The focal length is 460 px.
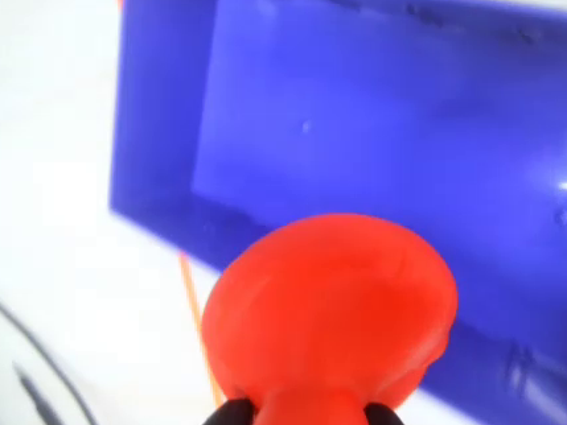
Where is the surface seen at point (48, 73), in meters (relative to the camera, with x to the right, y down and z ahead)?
(-0.164, -0.096, 0.332)

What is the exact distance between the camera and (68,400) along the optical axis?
0.332 meters

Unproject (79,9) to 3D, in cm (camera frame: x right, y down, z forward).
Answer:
(-12.9, -12.7, 31.0)

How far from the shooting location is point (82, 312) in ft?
1.055

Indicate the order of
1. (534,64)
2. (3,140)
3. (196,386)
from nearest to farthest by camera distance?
(534,64), (196,386), (3,140)

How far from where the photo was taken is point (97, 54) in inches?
11.88

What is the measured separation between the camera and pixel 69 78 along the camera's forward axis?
319 mm

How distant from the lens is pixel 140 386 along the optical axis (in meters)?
0.289

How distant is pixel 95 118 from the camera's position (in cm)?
30.6

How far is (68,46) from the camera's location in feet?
1.043

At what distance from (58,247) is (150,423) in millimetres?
145

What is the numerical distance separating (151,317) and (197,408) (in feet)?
0.213

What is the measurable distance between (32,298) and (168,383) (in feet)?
0.507

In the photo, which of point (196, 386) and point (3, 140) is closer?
point (196, 386)

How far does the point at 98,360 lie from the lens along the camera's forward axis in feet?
1.027

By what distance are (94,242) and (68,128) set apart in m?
0.080

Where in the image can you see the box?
[440,153]

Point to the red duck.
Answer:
(332, 313)

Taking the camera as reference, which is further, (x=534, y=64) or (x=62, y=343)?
(x=62, y=343)
